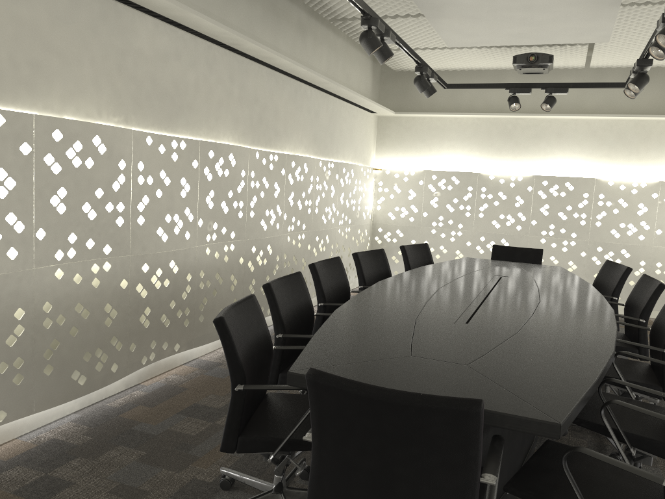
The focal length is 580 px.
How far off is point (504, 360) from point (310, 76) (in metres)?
3.27

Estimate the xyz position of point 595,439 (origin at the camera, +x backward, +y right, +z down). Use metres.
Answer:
(-2.89, 1.32, 0.95)

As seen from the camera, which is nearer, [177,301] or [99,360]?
[99,360]

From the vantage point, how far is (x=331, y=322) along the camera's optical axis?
2252 mm

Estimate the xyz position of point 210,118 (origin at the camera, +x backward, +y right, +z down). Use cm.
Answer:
(-368, -78, -84)

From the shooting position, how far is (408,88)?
6.73 meters

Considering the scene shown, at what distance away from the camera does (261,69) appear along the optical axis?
4.23 meters

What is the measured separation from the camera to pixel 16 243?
237 centimetres

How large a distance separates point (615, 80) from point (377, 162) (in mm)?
2673

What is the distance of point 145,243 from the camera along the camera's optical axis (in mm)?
3110

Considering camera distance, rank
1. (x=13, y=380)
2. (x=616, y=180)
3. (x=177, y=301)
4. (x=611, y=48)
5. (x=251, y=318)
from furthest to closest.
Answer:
(x=616, y=180) → (x=611, y=48) → (x=177, y=301) → (x=13, y=380) → (x=251, y=318)

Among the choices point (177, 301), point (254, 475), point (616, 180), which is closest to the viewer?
point (254, 475)

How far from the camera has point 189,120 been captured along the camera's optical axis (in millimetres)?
3482

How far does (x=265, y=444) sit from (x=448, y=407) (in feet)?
2.69

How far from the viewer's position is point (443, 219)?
259 inches

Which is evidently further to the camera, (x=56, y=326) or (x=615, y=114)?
(x=615, y=114)

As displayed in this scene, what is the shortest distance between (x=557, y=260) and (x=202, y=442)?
15.9ft

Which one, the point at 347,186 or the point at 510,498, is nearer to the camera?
the point at 510,498

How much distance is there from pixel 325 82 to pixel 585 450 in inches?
153

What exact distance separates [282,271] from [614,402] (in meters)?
3.21

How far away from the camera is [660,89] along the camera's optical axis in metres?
5.80

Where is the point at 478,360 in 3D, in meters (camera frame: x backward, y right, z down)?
(-1.86, 0.47, 0.36)

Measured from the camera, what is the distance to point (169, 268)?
3321 mm
